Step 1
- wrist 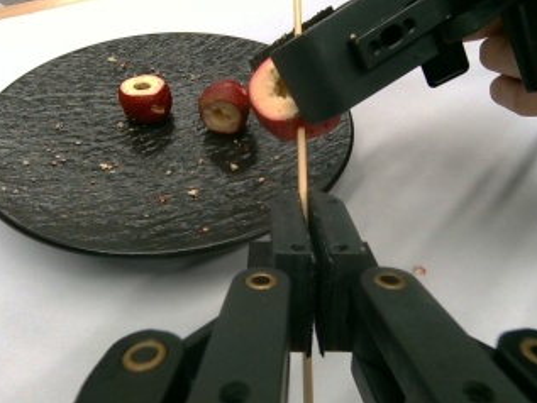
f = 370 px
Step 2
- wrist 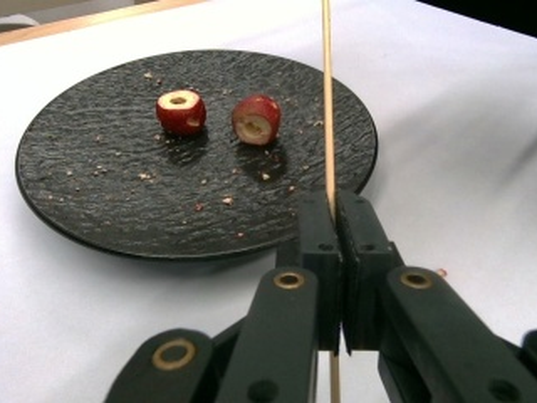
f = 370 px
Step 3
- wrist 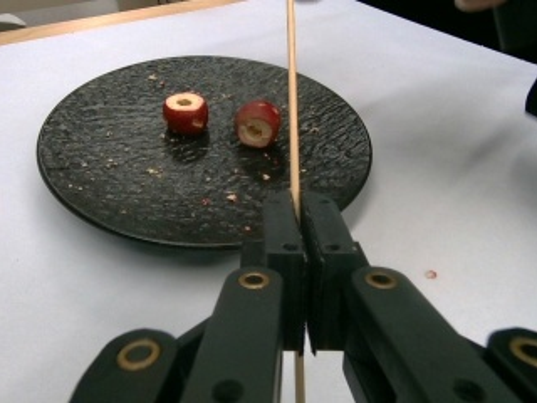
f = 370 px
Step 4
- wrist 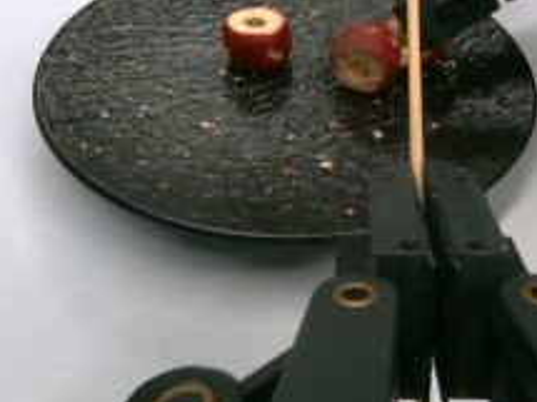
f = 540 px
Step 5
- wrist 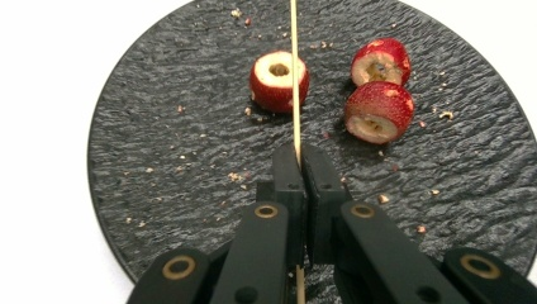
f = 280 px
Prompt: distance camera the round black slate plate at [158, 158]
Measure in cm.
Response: 12.4

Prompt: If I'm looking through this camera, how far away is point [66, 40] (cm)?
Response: 17.9

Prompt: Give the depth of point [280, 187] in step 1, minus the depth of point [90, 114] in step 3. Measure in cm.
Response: -5.3

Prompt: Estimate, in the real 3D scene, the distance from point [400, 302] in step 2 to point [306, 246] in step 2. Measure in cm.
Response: 2.4

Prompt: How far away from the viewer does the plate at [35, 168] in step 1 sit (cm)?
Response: 18.4

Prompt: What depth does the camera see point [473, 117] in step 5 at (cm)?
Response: 14.2

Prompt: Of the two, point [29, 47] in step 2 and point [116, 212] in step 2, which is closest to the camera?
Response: point [116, 212] in step 2

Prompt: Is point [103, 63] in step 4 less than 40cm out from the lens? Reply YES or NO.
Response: YES

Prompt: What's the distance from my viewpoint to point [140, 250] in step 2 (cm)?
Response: 16.0

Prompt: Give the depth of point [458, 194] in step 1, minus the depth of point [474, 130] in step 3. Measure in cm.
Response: -9.9

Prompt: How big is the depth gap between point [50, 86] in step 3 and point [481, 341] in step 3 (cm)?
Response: 12.5

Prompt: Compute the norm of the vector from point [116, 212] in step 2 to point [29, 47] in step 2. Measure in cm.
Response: 25.9

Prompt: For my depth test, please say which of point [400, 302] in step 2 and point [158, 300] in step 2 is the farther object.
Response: point [158, 300] in step 2

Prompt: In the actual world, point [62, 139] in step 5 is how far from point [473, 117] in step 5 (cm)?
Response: 21.6

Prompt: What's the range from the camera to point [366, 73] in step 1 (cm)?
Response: 10.5

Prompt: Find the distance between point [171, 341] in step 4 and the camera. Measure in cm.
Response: 17.2

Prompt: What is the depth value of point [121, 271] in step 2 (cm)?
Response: 18.0

